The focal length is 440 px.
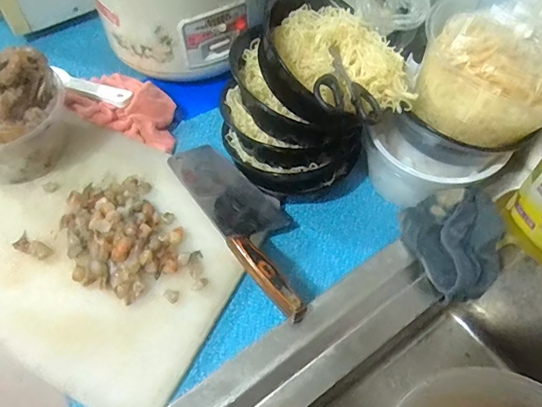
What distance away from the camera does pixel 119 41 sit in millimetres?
656

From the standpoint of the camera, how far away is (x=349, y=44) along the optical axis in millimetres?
458

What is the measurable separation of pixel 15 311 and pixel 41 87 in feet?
0.913

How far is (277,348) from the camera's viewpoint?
0.426 meters

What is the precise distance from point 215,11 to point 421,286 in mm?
448

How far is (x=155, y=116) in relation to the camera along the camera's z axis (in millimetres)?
627

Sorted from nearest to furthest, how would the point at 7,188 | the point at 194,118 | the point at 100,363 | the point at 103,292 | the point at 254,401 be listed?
1. the point at 254,401
2. the point at 100,363
3. the point at 103,292
4. the point at 7,188
5. the point at 194,118

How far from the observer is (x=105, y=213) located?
1.675 ft

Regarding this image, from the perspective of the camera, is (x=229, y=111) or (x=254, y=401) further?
(x=229, y=111)

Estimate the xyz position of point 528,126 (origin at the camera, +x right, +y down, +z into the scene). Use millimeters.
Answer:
(253, -76, 431)

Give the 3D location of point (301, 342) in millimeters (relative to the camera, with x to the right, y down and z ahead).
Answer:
(30, 137, 430)

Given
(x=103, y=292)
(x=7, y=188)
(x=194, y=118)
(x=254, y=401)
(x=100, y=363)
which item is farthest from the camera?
(x=194, y=118)

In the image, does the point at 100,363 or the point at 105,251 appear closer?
the point at 100,363

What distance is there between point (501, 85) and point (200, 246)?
0.362 m

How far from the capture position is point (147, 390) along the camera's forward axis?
0.435m

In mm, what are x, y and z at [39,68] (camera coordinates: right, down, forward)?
(-288, -167, 543)

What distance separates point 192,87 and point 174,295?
352mm

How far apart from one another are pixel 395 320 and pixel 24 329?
1.306 ft

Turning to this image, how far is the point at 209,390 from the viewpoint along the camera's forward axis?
1.325ft

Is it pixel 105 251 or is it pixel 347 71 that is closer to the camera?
pixel 347 71

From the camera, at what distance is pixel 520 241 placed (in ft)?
1.585

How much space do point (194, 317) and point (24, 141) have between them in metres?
0.290

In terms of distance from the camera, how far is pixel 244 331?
487mm
